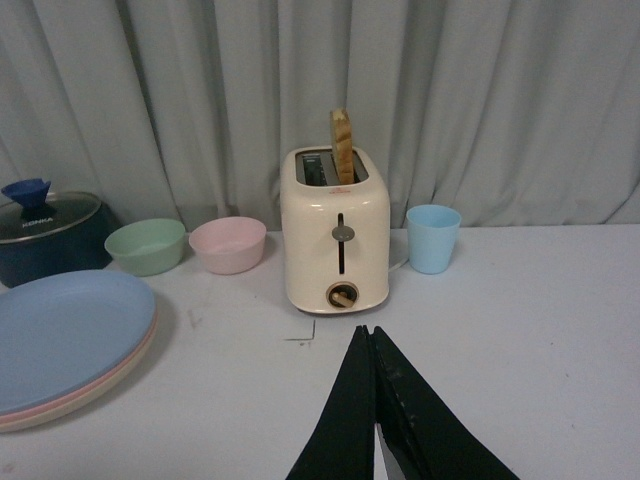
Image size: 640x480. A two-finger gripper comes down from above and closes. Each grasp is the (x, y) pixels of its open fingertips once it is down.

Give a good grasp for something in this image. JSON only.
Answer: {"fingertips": [[399, 229], [463, 237]]}

